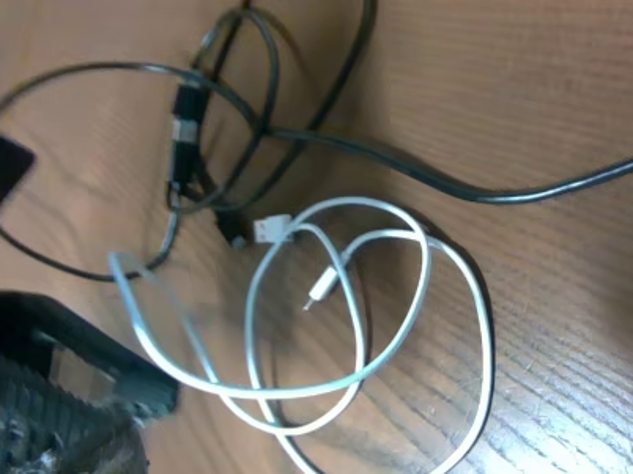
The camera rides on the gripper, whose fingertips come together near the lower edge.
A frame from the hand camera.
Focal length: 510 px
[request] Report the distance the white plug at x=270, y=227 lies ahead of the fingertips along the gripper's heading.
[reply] 178 mm
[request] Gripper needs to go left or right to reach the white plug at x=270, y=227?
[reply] left
